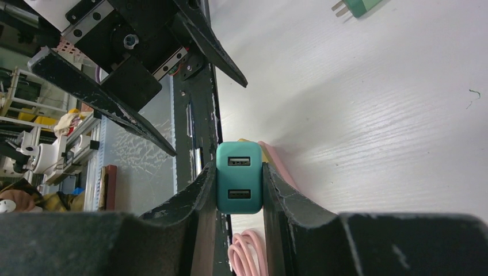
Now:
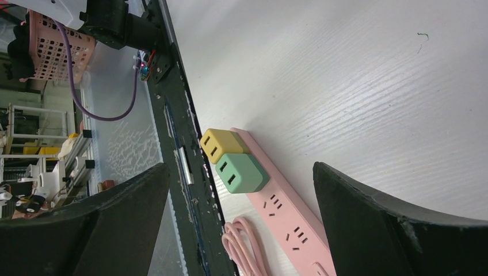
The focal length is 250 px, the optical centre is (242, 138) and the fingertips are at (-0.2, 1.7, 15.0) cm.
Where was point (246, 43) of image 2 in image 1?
[287, 62]
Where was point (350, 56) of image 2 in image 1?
[394, 97]
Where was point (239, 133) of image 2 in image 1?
[266, 148]
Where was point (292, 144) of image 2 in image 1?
[319, 169]
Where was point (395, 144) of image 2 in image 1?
[428, 191]
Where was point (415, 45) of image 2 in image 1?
[465, 101]
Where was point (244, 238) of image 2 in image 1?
[251, 252]
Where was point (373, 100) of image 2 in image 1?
[412, 144]
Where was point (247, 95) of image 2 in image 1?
[279, 111]
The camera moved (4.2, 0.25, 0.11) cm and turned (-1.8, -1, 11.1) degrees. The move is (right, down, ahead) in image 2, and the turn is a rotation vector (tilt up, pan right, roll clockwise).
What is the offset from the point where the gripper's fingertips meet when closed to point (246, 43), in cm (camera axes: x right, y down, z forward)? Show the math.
Same point in image 1: (287, 62)
Lens distortion: small
With the camera's turn undone = (287, 62) rotated by (1.8, 1, -11.1) degrees = (276, 45)
Parallax in x = 276 - 246 = 30 px
Pixels from centre = 276 - 242 = 34 px
Depth = (focal length * move right - pixels from centre * move ahead) / parallax = (250 * 4.2 - 34 * 0.11) / 30 = (1050 - 3.74) / 30 = 1046.26 / 30 = 34.9 cm
Right of the camera = (x - centre x) * depth / focal length = (246 - 242) * 34.9 / 250 = 0.6 cm
Down from the camera = (y - centre y) * depth / focal length = (43 - 138) * 34.9 / 250 = -13.3 cm
Offset = (right, down, depth) - fingertips = (0.6, -13.3, 34.9) - (-0.2, 1.7, 15.0) = (0.8, -15.0, 19.9) cm
Between the fingers? no
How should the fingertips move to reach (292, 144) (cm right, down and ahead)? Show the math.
Same point in image 1: (319, 169)
Lens distortion: small
With the camera's turn undone = (319, 169) rotated by (1.8, 1, -11.1) degrees = (327, 145)
Parallax in x = 327 - 292 = 35 px
Pixels from centre = 327 - 242 = 85 px
Depth = (focal length * move right - pixels from centre * move ahead) / parallax = (250 * 4.2 - 85 * 0.11) / 35 = (1050 - 9.35) / 35 = 1040.65 / 35 = 29.7 cm
Right of the camera = (x - centre x) * depth / focal length = (292 - 242) * 29.7 / 250 = 5.9 cm
Down from the camera = (y - centre y) * depth / focal length = (144 - 138) * 29.7 / 250 = 0.7 cm
Offset = (right, down, depth) - fingertips = (5.9, 0.7, 29.7) - (-0.2, 1.7, 15.0) = (6.1, -1.0, 14.7) cm
Between the fingers? no
